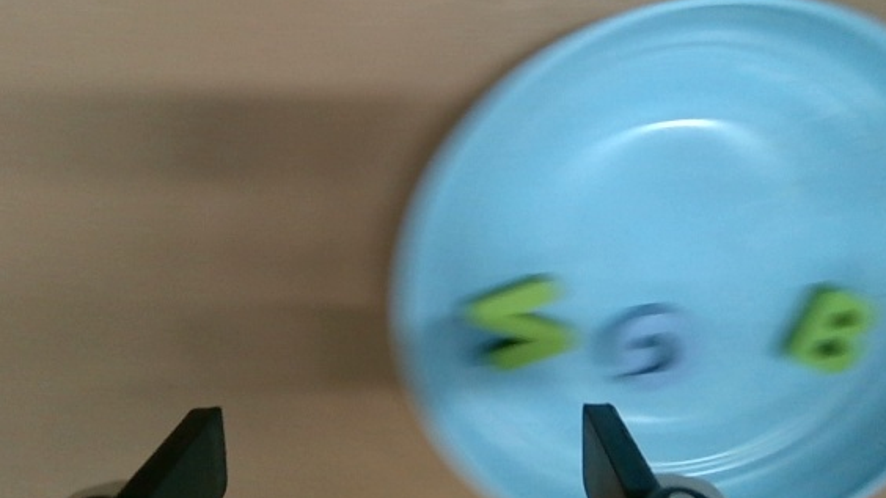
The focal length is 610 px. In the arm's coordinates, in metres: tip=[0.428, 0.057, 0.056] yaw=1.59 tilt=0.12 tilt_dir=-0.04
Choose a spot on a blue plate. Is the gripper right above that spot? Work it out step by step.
Blue plate: pixel (690, 178)
Going straight down, the gripper lands at: (410, 350)
Offset right in the picture ≈ 0.097 m
Offset up in the picture ≈ 0.052 m
Picture right, in the arm's axes = (cos(yaw), sin(yaw)) = (cos(1.59), sin(1.59)) = (-0.019, 1.000)
Picture up, in the arm's axes = (-sin(yaw), cos(yaw)) = (-1.000, -0.019)
Move = offset right · picture right + offset up · picture up = 0.097 · (-0.019, 1.000) + 0.052 · (-1.000, -0.019) = (-0.054, 0.096) m
Goal = tip + move = (0.428, 0.057) + (-0.054, 0.096) = (0.374, 0.153) m
Length of the move = √((-0.054)² + 0.096²) = 0.110 m
Lined up (within 0.02 m)? 0.110 ≥ 0.02, so no
